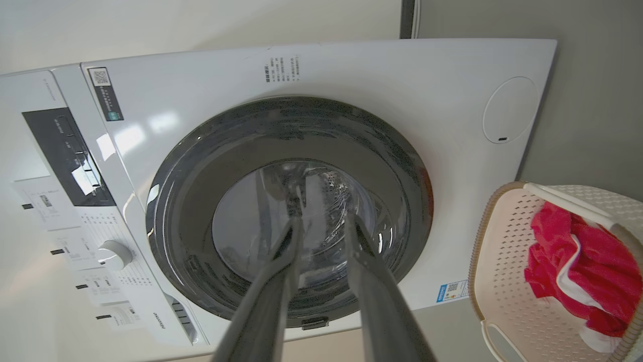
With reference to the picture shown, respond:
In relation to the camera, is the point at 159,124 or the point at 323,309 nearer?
the point at 159,124

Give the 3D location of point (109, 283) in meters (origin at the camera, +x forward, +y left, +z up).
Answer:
(0.485, 0.432, -0.171)

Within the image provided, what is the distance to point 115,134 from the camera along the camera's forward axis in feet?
1.13

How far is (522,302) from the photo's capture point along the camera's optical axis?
1.521 feet

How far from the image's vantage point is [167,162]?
13.39 inches

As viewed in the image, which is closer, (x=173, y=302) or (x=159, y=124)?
(x=159, y=124)

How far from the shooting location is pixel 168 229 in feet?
1.28

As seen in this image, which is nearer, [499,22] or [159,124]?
[159,124]

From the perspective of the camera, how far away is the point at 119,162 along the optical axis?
364 mm

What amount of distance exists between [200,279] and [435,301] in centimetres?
52.0

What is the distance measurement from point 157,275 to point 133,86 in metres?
0.34

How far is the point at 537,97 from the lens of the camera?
1.333 feet

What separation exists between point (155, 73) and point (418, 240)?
0.49 m

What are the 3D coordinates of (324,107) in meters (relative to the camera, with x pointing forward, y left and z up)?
(0.327, -0.004, 0.122)

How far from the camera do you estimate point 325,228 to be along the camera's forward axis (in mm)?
490

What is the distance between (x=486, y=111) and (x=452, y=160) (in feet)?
0.31

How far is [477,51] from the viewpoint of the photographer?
1.178 ft
